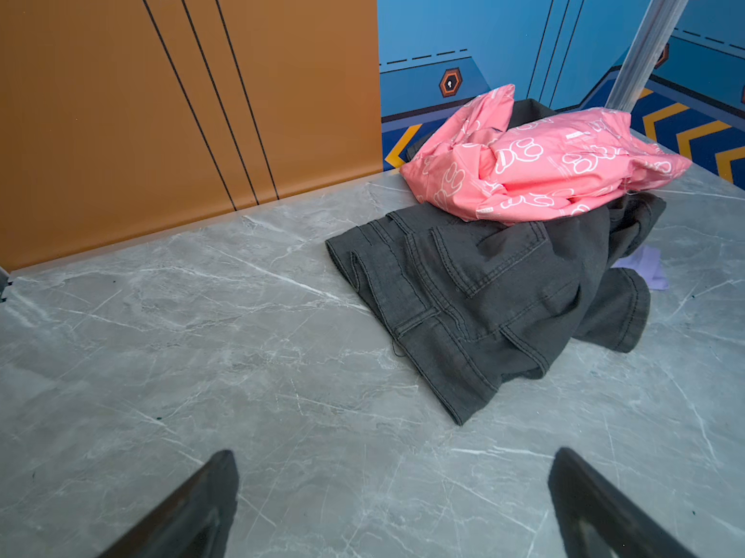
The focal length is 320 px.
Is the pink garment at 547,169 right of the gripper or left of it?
right
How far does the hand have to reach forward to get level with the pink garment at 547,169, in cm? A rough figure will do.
about 36 cm
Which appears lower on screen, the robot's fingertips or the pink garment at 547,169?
the robot's fingertips
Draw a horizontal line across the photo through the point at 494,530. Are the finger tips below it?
no
